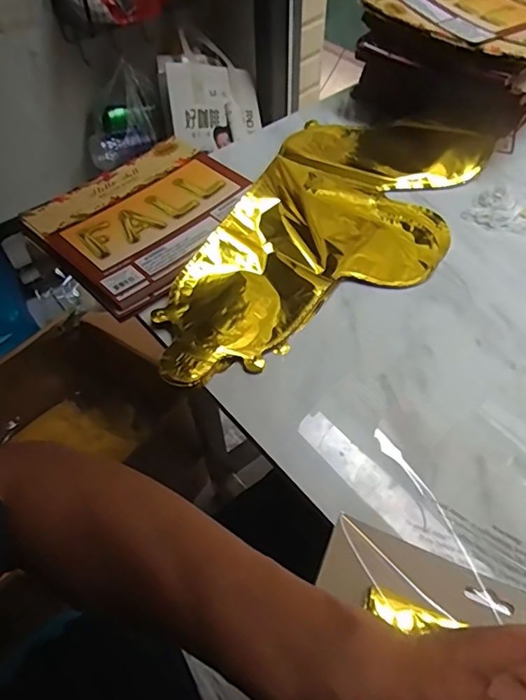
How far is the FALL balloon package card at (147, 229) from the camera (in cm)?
49.0
